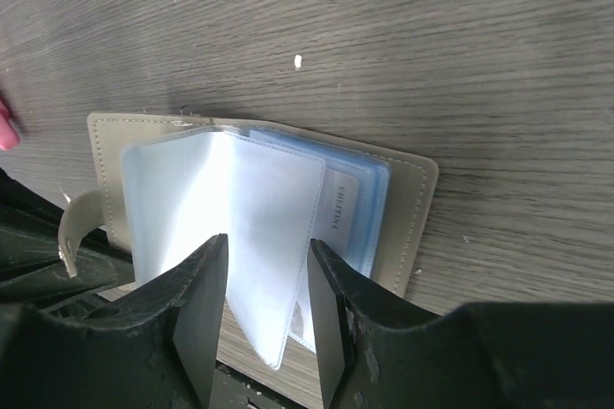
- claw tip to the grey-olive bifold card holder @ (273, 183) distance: 26 millimeters
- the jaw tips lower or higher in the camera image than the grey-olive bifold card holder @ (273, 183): lower
